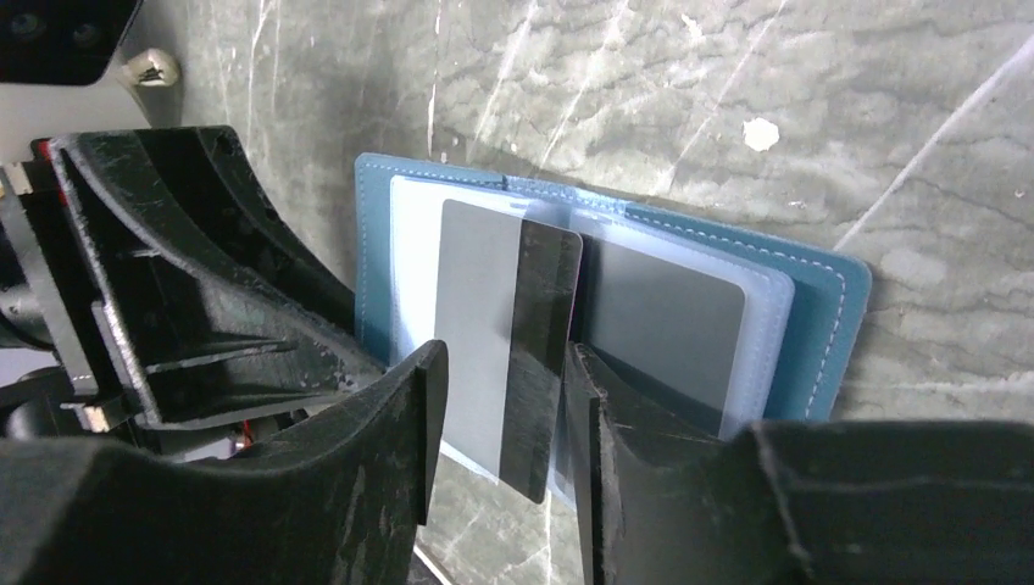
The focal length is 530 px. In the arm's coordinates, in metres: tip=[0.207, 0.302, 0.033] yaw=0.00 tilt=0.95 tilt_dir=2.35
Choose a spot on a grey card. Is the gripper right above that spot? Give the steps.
Grey card: pixel (507, 256)
Where the gripper would land: (521, 350)
Gap right in the picture ≈ -0.005 m
Gap up in the picture ≈ 0.027 m
Picture right, in the arm's axes = (cos(yaw), sin(yaw)) = (cos(0.00), sin(0.00)) = (1.000, 0.000)
Picture up, in the arm's axes = (-sin(yaw), cos(yaw)) = (0.000, 1.000)
Move = gap right · picture right + gap up · picture up = -0.005 · (1.000, 0.000) + 0.027 · (0.000, 1.000) = (-0.005, 0.027) m
New position = tip + move = (0.207, 0.302) + (-0.005, 0.027) = (0.202, 0.329) m
Length of the move = √((-0.005)² + 0.027²) = 0.027 m
Lined up (within 0.02 m)? 0.027 ≥ 0.02, so no
